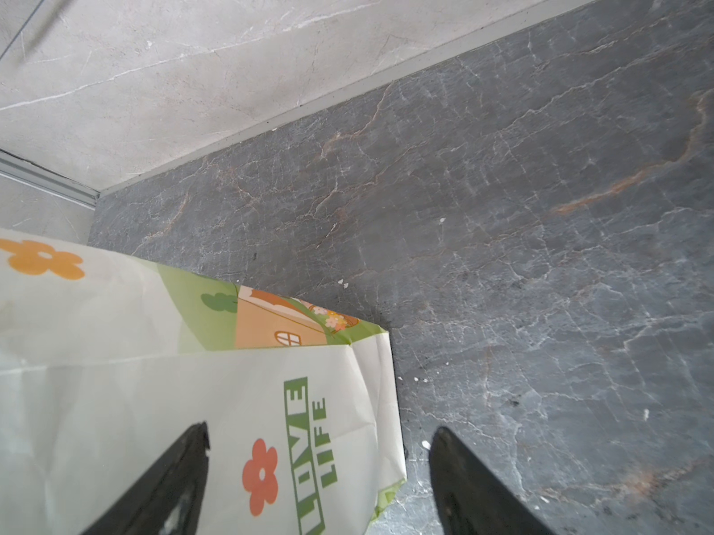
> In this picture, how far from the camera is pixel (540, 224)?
0.252 metres.
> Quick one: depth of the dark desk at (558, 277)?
0.239 metres.
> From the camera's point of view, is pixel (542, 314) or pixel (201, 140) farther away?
Pixel (201, 140).
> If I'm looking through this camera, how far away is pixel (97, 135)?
0.464 metres.
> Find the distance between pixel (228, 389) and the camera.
0.115 metres.
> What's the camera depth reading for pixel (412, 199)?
0.299 metres.
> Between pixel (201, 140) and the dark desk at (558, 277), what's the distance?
0.507 metres.
